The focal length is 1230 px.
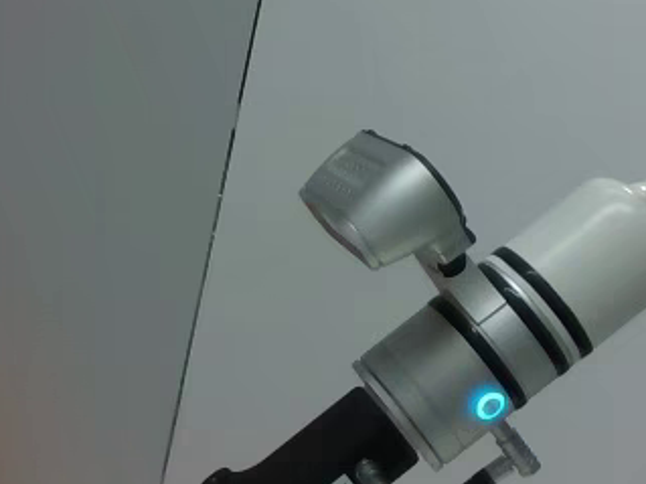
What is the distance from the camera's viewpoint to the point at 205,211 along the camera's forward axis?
3.173 feet

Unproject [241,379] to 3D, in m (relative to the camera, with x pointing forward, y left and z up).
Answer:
(0.966, 0.063, -0.108)

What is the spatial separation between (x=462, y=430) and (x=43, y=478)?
0.381m

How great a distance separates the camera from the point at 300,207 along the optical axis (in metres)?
0.970

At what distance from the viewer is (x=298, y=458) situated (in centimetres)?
52.9

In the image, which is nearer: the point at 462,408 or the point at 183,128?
the point at 462,408

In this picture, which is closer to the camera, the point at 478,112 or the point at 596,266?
the point at 596,266

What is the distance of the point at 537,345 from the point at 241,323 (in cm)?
47.1

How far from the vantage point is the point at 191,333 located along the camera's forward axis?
97.5 cm

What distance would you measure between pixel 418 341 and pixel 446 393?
0.026 m

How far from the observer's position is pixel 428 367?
1.714 ft

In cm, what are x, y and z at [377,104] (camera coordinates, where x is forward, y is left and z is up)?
(96.7, -4.3, 10.8)

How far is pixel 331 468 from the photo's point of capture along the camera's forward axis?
52.5cm

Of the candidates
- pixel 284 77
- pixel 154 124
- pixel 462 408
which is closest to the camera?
pixel 462 408

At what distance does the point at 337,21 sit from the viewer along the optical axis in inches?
38.57

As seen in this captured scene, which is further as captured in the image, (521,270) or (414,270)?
(414,270)

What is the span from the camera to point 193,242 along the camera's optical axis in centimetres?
95.7

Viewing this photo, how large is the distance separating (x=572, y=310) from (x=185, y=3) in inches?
18.19

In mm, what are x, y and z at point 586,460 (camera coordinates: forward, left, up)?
(905, -185, -155)

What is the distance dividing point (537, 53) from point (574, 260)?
0.443 metres

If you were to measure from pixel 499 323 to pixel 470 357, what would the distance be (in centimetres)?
1.8

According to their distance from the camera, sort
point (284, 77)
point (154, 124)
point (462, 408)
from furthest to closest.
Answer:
point (284, 77)
point (154, 124)
point (462, 408)

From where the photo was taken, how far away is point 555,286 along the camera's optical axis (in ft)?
1.727
